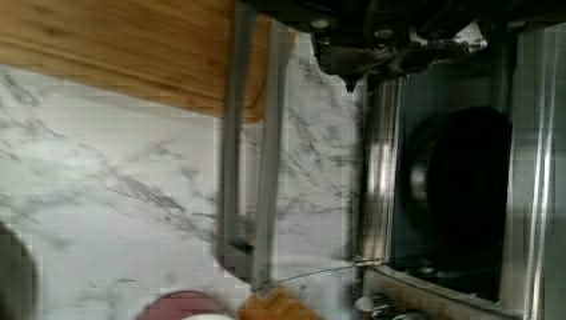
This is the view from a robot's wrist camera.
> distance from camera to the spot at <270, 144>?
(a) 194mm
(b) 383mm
(b)
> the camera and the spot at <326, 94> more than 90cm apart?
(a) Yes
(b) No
(b)
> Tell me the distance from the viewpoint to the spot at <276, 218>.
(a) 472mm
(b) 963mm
(a)
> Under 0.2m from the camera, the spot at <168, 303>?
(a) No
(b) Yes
(a)
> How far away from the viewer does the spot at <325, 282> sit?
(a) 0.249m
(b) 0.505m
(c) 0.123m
(b)
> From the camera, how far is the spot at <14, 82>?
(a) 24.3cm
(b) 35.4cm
(b)
